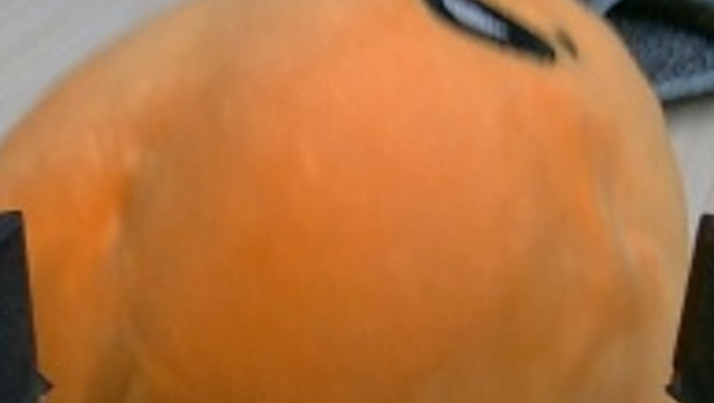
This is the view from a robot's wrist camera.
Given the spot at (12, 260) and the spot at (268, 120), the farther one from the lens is the spot at (268, 120).
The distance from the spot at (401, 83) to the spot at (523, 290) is 0.032m.
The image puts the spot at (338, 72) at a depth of 0.108m.
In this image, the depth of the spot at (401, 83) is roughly 0.109m.
